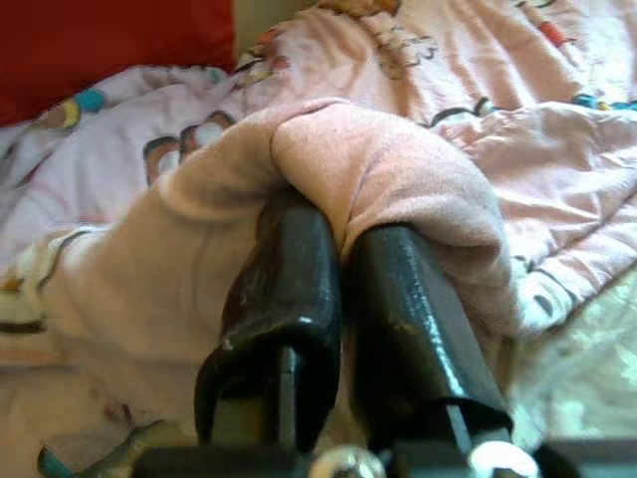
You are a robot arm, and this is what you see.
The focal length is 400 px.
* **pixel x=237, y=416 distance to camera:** 65 mm
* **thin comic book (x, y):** no thin comic book in view
